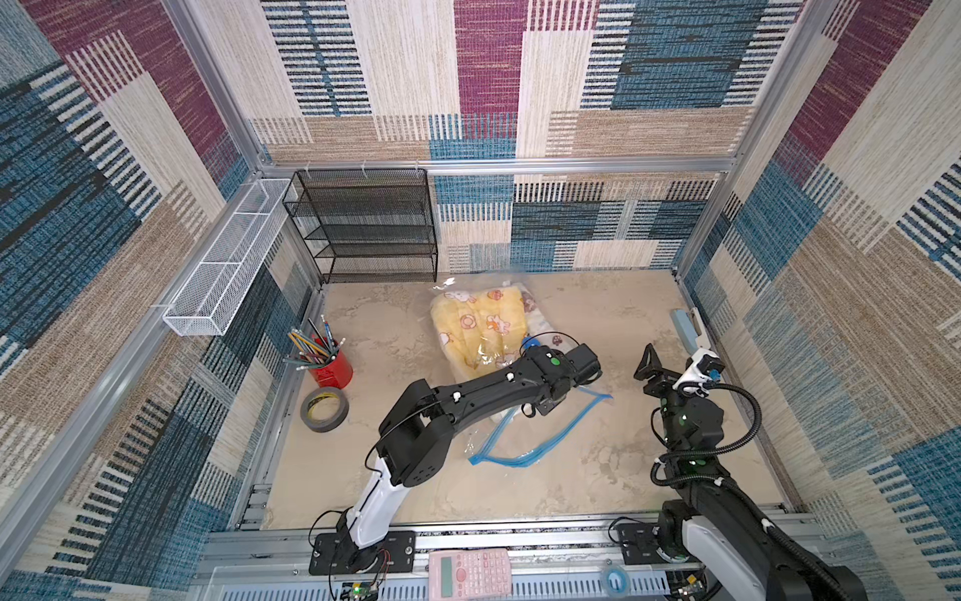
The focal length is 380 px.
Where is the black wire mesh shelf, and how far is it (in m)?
(354, 222), 1.107 m
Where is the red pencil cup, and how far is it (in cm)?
(342, 373), 96.5 cm
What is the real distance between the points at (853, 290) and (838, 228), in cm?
11.9
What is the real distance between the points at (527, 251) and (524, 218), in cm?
12.6
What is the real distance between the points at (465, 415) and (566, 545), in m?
0.460
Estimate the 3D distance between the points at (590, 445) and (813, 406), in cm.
45.1
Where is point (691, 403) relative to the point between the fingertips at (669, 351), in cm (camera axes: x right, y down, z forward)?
-4.7, 6.9, -17.4
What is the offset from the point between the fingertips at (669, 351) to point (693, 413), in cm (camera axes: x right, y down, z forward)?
-4.9, 8.3, -18.4
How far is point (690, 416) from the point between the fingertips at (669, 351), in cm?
21.4
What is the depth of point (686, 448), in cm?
63.0
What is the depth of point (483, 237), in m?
1.163
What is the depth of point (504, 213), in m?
1.097
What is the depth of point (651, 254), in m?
1.224
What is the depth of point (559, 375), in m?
0.608
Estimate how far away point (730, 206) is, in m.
1.016
